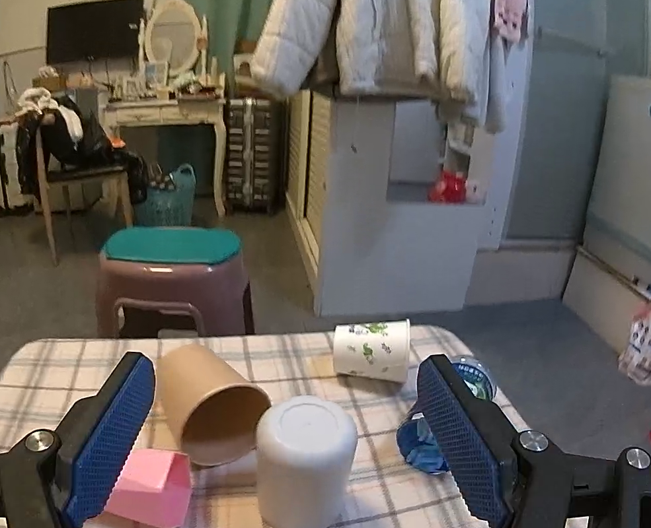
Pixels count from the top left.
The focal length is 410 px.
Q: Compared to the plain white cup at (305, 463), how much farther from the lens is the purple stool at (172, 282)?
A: I'd say 531 mm.
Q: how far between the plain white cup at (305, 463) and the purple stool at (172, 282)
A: approx 613 mm
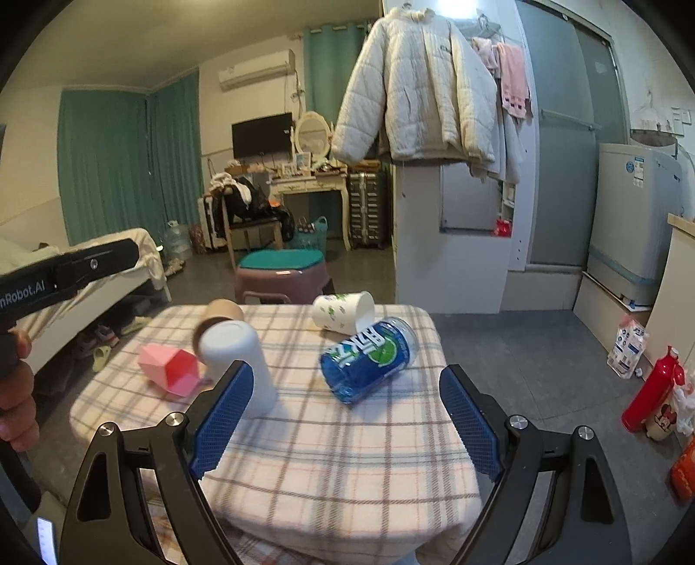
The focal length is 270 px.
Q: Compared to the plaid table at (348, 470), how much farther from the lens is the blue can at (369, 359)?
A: I'd say 67 mm.
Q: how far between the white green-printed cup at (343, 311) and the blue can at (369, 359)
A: approx 117 mm
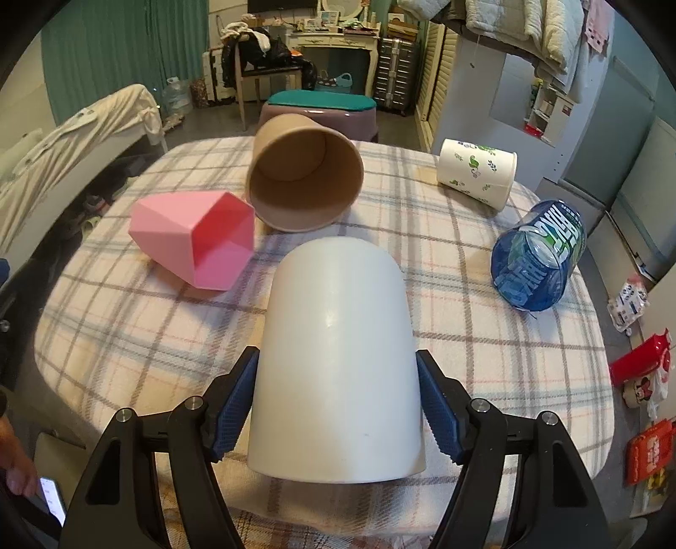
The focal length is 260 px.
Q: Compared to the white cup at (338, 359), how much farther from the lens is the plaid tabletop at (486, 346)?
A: I'd say 78 mm.
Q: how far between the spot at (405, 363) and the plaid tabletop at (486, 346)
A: approx 108 mm
